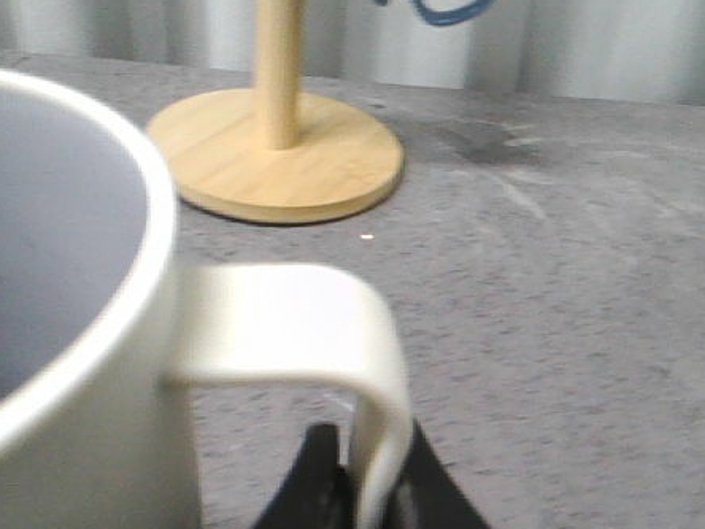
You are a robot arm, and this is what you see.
- the spot at pixel x=54, y=126 z-depth: 9.9 centimetres
- the spot at pixel x=207, y=42 observed depth: 52.1 centimetres
- distance between the spot at pixel x=207, y=42 and the spot at pixel x=310, y=439: 45.9 centimetres
- the spot at pixel x=589, y=424 camera distance: 25.7 centimetres
- spatial distance the spot at pixel x=54, y=126 to the spot at pixel x=51, y=353: 4.1 centimetres
- the spot at pixel x=654, y=405 ↔ the spot at pixel x=589, y=424 distance: 2.8 centimetres
- range to the spot at pixel x=654, y=405: 26.7 centimetres
